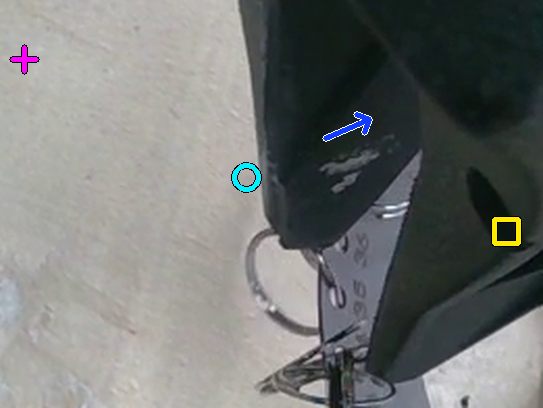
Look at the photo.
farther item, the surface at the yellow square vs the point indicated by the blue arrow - The point indicated by the blue arrow.
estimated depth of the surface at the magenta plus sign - 23.7 centimetres.
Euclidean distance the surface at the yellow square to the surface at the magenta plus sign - 17.6 centimetres.
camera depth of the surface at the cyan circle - 24.5 centimetres.
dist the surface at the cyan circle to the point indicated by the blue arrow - 10.3 centimetres.
